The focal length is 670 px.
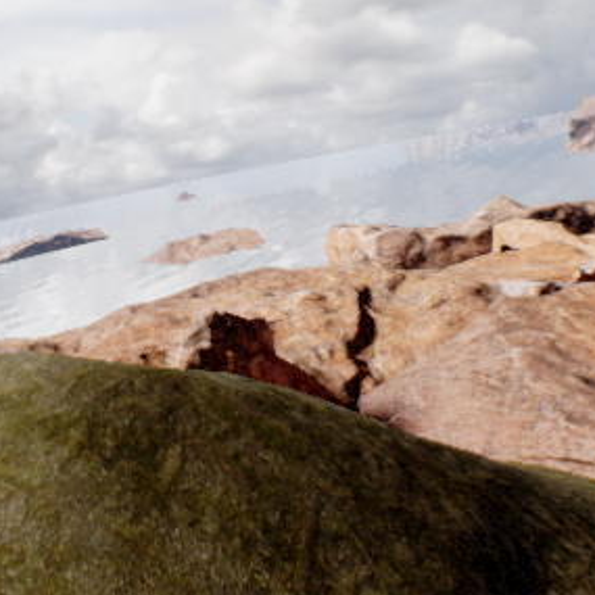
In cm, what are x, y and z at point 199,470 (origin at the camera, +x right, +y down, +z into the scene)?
(-202, 336, 1321)

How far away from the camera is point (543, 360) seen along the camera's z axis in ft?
131

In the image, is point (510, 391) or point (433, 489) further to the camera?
point (510, 391)

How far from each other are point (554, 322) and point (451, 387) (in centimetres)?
872

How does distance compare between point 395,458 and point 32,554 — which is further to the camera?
point 395,458

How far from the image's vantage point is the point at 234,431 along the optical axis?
14.6 meters

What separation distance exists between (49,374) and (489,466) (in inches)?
490

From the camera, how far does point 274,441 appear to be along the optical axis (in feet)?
49.0

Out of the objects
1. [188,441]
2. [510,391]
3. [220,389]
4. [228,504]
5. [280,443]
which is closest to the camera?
[228,504]

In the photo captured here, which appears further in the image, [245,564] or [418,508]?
[418,508]

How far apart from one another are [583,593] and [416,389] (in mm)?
28138

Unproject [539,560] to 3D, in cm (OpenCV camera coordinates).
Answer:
(475, 544, 1608)

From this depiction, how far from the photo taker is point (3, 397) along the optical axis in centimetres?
1404

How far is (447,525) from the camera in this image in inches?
596

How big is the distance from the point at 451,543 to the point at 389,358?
3751 centimetres

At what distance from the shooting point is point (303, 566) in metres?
12.2

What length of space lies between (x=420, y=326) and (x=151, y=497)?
44.4m

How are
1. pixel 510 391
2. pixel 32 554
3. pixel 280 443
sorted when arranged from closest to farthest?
pixel 32 554 → pixel 280 443 → pixel 510 391

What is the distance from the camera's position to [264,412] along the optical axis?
1585 cm

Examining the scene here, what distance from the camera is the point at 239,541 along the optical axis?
1212cm

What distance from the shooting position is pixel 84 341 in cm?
5652

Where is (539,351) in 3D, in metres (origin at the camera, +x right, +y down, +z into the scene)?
(12.57, 2.83, 40.95)

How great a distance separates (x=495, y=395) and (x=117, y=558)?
3084 centimetres
